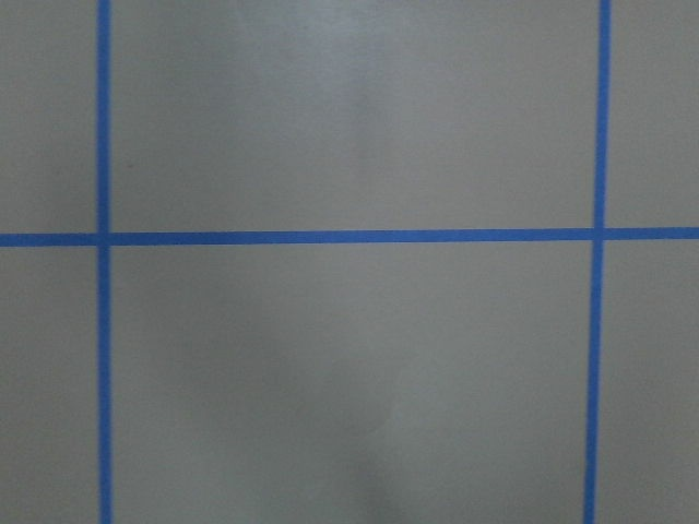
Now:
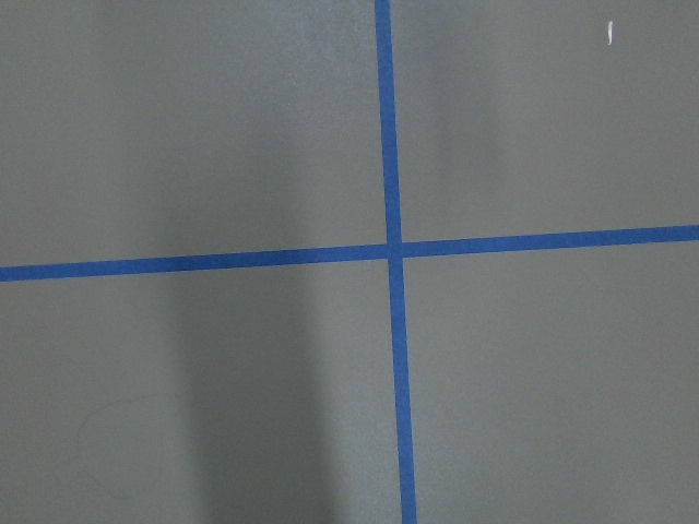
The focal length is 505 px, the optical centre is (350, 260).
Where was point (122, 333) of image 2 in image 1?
[372, 292]
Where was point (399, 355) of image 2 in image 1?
[595, 318]
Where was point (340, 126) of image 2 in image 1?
[564, 131]
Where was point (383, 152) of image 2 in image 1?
[596, 155]
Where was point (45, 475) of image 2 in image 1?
[294, 412]
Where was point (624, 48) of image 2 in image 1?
out of view
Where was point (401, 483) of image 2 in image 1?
[589, 420]
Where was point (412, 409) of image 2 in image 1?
[602, 362]
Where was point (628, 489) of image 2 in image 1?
out of view
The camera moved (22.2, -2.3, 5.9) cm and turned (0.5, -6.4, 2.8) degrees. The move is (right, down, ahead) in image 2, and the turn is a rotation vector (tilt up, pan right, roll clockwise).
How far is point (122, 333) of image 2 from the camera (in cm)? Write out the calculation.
In image 1: (372, 292)
Lens distortion: small
With the camera's turn undone = (372, 292) rotated by (-0.5, 6.4, -2.8) degrees = (431, 294)
Disparity in x = 431 − 122 = 309 px
Pixels from centre = 431 − 350 = 81 px
Depth = (focal length × move right − pixels from centre × move ahead) ÷ disparity = (505 × 22.2 − 81 × 5.9) ÷ 309 = (11211 − 477.9) ÷ 309 = 10733.1 ÷ 309 = 34.7 cm
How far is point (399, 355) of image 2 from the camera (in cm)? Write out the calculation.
In image 1: (595, 318)
Lens distortion: small
With the camera's turn undone = (595, 318) rotated by (-0.5, 6.4, -2.8) degrees = (672, 312)
Disparity in x = 672 − 399 = 273 px
Pixels from centre = 672 − 350 = 322 px
Depth = (focal length × move right − pixels from centre × move ahead) ÷ disparity = (505 × 22.2 − 322 × 5.9) ÷ 273 = (11211 − 1899.8) ÷ 273 = 9311.2 ÷ 273 = 34.1 cm
